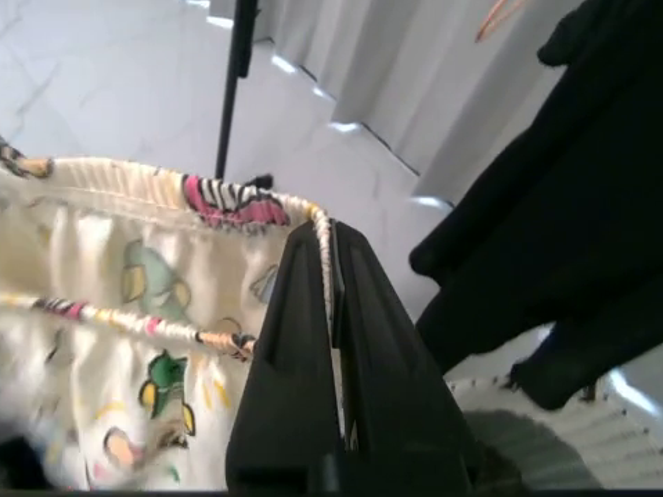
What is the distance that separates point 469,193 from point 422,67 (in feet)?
2.447

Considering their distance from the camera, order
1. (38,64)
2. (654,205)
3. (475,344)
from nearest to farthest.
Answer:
(654,205), (475,344), (38,64)

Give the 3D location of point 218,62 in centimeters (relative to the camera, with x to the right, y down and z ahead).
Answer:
(-42.5, -69.1, 163.3)

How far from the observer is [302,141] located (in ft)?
5.006

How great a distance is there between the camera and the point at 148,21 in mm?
1654

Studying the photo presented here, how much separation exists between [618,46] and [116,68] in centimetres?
148.2

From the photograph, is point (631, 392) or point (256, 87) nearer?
point (631, 392)

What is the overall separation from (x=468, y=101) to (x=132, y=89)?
3.467ft

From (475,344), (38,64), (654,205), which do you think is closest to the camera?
(654,205)

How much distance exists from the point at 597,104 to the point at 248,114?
1.209 metres

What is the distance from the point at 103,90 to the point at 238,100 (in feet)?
1.474

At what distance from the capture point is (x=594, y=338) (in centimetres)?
39.5

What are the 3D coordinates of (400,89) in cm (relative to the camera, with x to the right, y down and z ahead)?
(21.8, -51.2, 147.0)

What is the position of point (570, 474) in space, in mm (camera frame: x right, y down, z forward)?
(421, 400, 834)

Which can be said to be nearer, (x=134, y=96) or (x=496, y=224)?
(x=496, y=224)

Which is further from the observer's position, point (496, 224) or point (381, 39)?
point (381, 39)

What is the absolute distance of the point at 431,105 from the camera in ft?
4.618

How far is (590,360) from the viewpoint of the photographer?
1.293 ft

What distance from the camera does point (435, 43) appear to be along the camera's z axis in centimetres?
128.7

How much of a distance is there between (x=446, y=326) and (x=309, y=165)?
2.968ft

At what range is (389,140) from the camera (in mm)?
1601

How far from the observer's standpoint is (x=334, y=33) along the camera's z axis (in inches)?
59.26

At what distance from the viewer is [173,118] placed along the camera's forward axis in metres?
1.419
